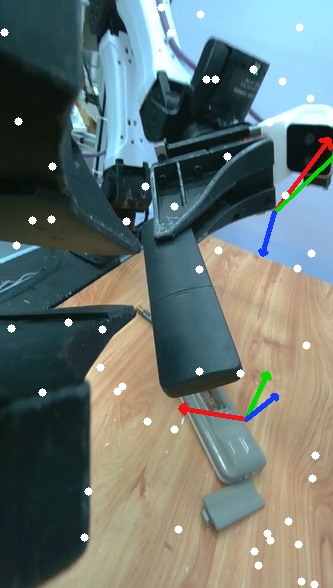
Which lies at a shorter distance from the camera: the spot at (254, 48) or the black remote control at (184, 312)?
The black remote control at (184, 312).
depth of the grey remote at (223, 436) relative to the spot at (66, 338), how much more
Roughly 0.218 metres.
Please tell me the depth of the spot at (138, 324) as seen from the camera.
Roughly 0.416 metres.
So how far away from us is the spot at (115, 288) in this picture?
Roughly 0.471 metres.
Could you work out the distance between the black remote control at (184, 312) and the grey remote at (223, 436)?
Roughly 0.175 metres.
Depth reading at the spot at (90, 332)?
Roughly 0.085 metres.
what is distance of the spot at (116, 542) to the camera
Roughly 0.214 metres.
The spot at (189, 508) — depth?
Roughly 0.243 metres.
